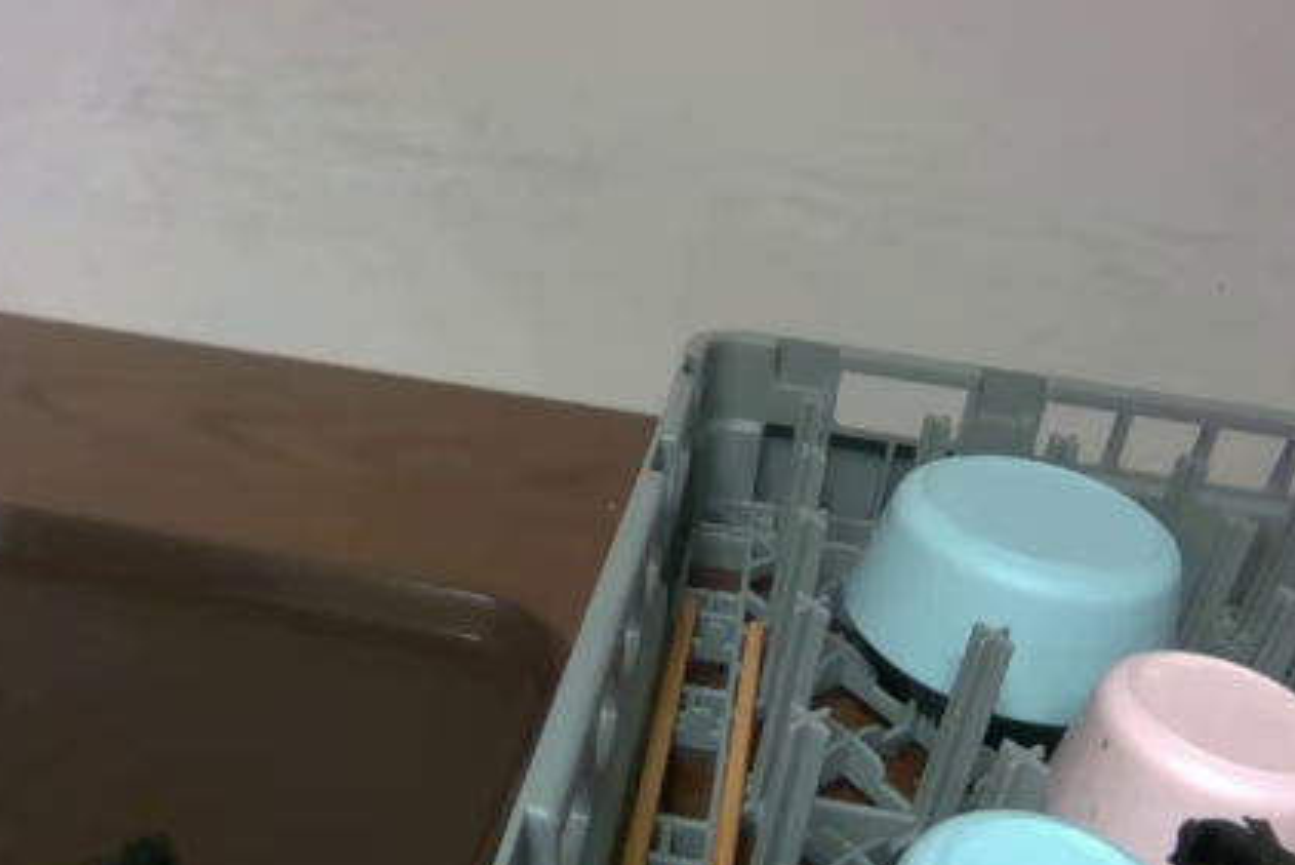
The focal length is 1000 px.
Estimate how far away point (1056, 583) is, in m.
0.311
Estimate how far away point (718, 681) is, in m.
0.381
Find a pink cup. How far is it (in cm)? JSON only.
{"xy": [1198, 743], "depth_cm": 22.4}
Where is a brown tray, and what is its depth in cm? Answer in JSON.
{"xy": [29, 687], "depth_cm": 35.2}
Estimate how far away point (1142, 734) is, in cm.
22.7
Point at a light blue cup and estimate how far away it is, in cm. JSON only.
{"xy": [1019, 549], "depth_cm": 32.1}
